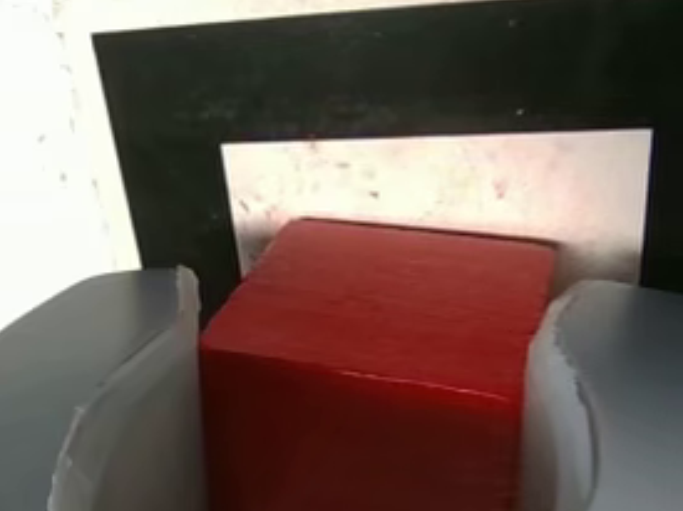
### What's the distance from my viewpoint to pixel 569,147? Measure in mm. Leave out the unit.
142

### camera to pixel 113,90 distance pls
Measure in mm. Leave out the unit.
152

### In this picture, how far from the camera is pixel 348,259? Measure in mm. Leave out the unit.
140

### closer to camera: pixel 341,403 or pixel 366,164?
pixel 341,403

### the depth at pixel 490,249? Measure in mm. Leave out the unit.
145

### Camera distance of pixel 627,155? Measure in mm. Leave out the unit.
140

